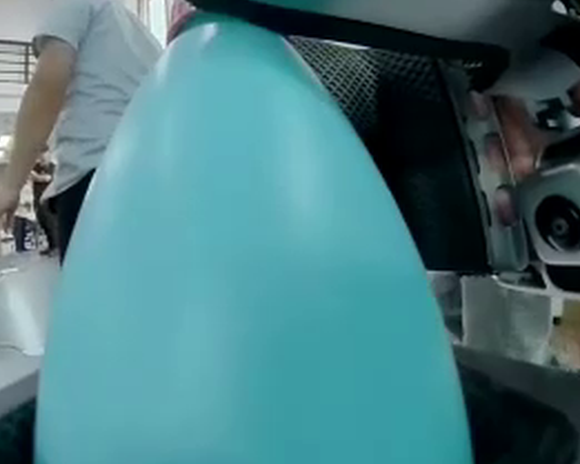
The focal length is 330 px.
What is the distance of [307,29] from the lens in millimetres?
67

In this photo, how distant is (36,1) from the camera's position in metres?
3.77

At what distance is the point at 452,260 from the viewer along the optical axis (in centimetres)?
12.3

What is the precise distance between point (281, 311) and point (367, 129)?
0.09 meters

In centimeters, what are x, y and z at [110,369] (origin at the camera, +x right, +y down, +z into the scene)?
(-3.4, 2.8, 5.9)

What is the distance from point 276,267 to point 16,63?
645.0 centimetres

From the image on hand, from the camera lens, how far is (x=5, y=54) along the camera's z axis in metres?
3.77

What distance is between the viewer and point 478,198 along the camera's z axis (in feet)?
0.38

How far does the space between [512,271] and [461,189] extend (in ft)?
0.12

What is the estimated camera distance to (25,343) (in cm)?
162.7

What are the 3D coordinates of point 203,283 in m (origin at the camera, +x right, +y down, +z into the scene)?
(-0.016, 0.010, 0.061)

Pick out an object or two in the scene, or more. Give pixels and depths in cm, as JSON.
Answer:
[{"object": "spray bottle", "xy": [250, 334], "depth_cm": 6.1}]

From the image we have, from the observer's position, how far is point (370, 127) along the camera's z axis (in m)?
0.12

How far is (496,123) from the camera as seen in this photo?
111 millimetres

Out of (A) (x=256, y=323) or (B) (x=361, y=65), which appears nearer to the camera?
(A) (x=256, y=323)

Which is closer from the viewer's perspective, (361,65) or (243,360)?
(243,360)

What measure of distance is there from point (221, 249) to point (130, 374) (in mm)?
30
